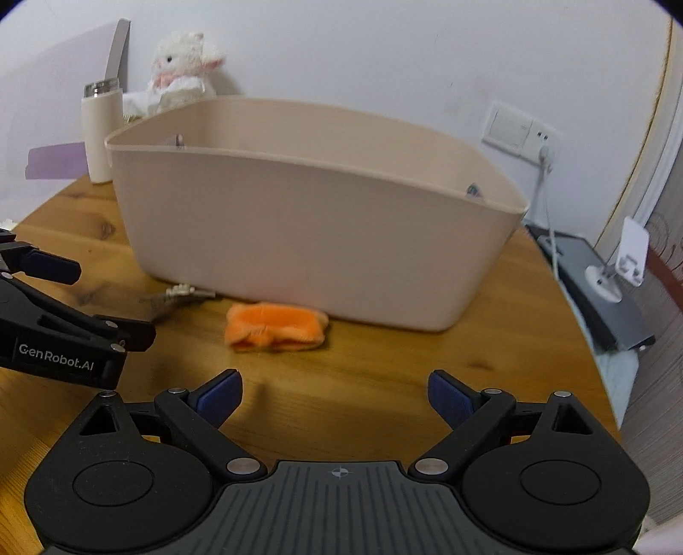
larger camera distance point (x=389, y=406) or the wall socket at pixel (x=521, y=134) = wall socket at pixel (x=521, y=134)
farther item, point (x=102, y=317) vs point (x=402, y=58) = point (x=402, y=58)
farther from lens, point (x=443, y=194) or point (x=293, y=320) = point (x=293, y=320)
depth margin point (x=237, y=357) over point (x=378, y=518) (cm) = 15.3
